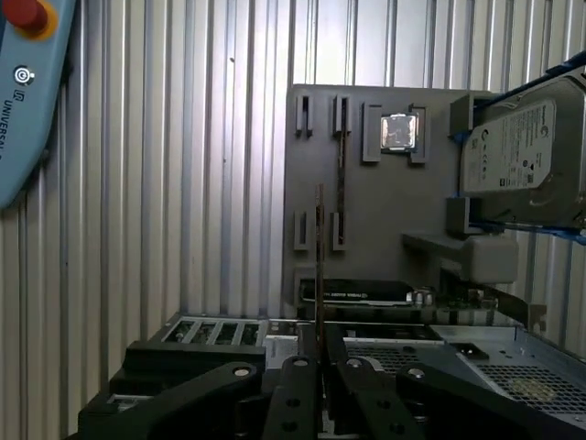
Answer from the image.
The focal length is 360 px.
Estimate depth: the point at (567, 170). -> 0.229 m
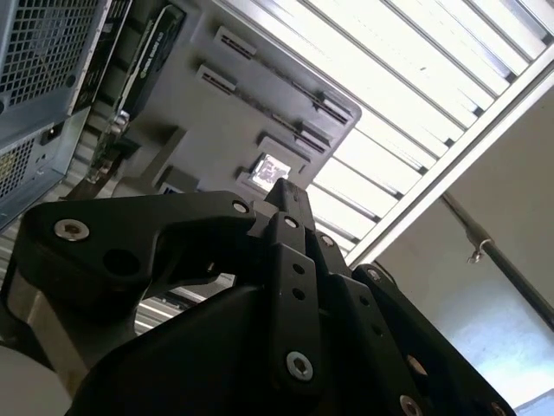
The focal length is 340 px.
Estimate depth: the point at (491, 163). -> 1.099 m
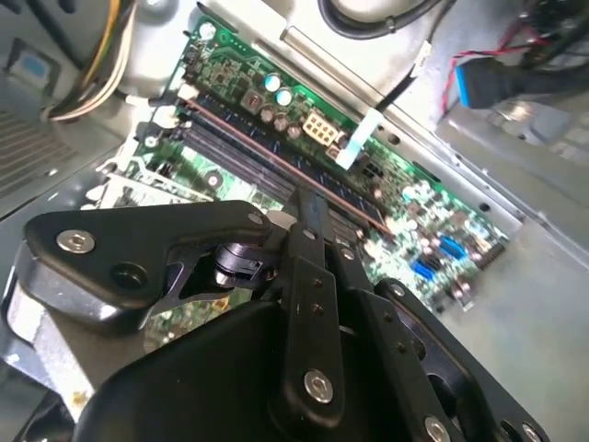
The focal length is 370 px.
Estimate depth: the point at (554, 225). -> 0.122 m
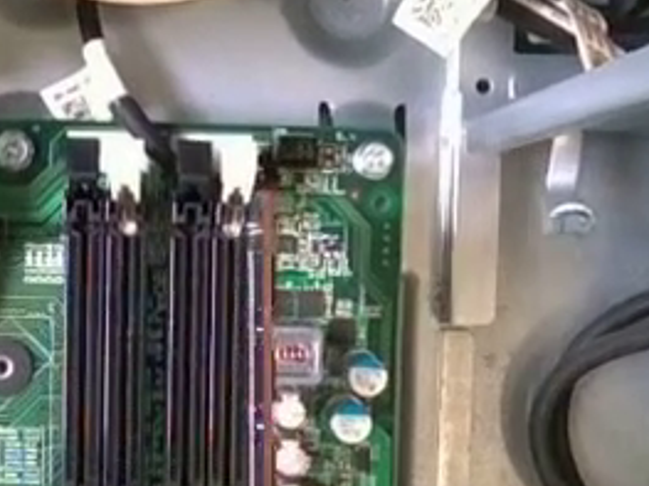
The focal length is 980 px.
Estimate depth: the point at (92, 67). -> 0.190 m
